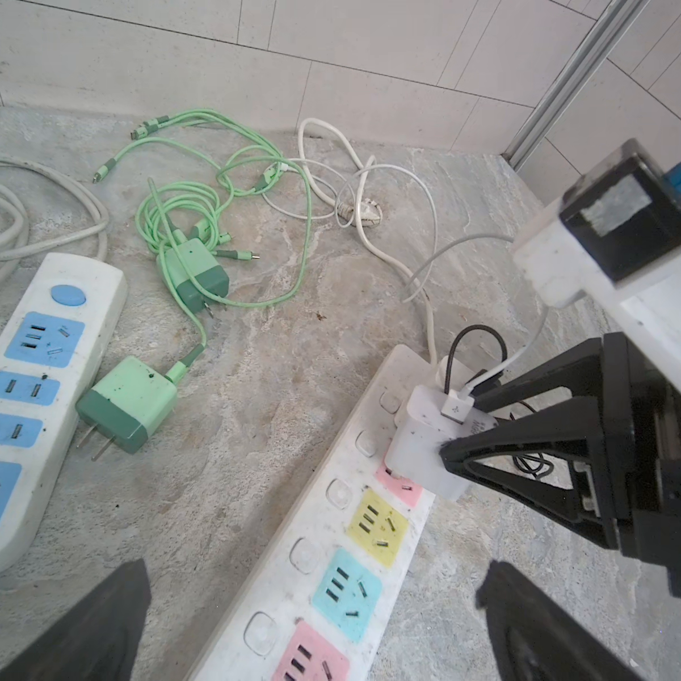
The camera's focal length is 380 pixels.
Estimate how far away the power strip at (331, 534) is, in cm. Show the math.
Physical span ~ 7.7 cm
Edges: (291, 509), (404, 579)
Span in the image = sqrt((404 - 291)**2 + (579 - 509)**2) = 133 px
Distance from the camera = focal length * physical span / span in the image = 380 * 7.7 / 133 = 22.0 cm
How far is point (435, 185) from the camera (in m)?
0.553
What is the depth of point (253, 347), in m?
0.310
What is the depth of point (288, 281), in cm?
36.1
